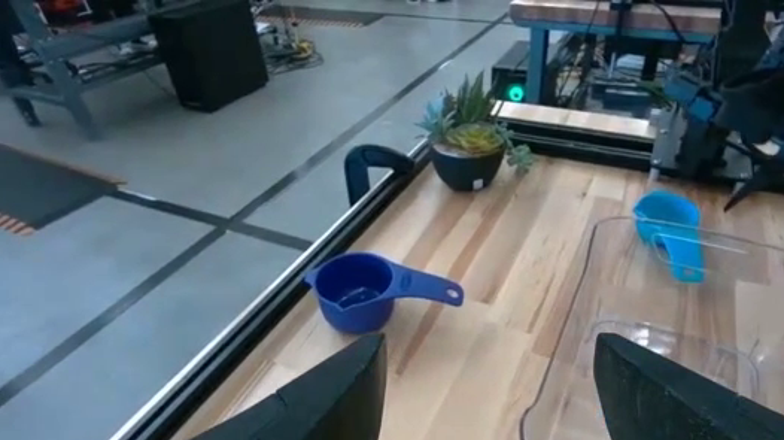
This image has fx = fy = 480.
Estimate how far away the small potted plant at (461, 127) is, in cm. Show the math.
True span ≈ 12.3 cm
Opposite edges: (442, 96), (492, 177)
Apparent span = √((492 - 442)² + (177 - 96)²) = 95 px
Distance = focal length × true span / apparent span = 480 × 12.3 / 95 = 62.1 cm
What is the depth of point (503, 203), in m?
0.626
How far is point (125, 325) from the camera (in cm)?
172.1
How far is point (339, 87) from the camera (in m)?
3.624
